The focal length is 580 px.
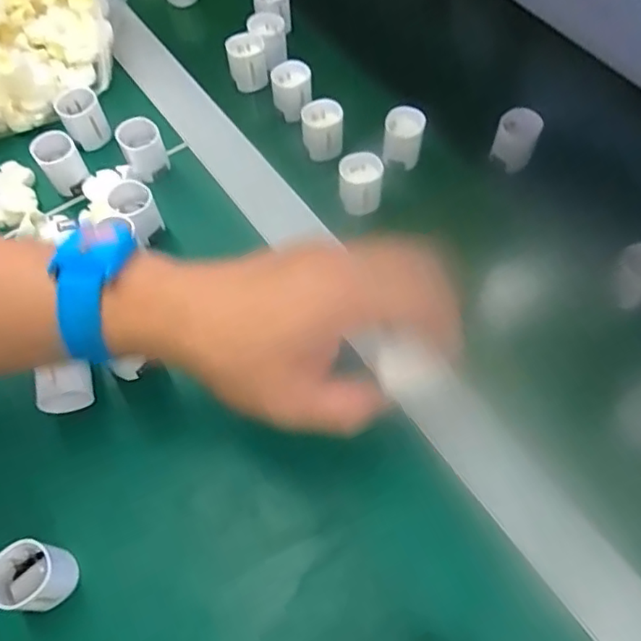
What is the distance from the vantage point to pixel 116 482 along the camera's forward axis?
34.7 cm

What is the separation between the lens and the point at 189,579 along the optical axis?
0.318 meters

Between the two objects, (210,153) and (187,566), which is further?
(210,153)

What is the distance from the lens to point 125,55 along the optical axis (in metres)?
0.514

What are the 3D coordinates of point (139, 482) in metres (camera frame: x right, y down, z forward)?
(-0.108, 0.096, 0.344)

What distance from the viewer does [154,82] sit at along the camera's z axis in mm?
534

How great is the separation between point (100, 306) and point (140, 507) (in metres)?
0.145

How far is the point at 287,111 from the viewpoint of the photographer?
468mm

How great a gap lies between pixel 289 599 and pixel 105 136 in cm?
35.7

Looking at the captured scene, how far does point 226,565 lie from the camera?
0.316m

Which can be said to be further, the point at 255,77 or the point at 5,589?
the point at 255,77

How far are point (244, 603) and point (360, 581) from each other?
62 millimetres

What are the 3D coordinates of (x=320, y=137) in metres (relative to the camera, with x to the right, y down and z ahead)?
(0.000, -0.137, 0.434)

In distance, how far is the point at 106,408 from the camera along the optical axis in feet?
1.168

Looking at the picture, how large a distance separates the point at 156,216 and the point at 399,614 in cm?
28.2

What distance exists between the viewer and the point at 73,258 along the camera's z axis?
24.9 centimetres

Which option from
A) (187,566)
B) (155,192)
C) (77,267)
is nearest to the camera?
(77,267)

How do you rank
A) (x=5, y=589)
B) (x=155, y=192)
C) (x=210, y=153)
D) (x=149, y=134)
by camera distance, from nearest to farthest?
(x=5, y=589) → (x=149, y=134) → (x=155, y=192) → (x=210, y=153)

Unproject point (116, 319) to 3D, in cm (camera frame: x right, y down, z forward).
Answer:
(-9.0, 0.0, 25.6)

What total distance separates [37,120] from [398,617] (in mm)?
432

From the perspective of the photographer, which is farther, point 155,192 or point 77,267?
point 155,192

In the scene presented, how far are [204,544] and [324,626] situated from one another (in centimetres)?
8.0

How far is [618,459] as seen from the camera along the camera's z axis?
0.968 m
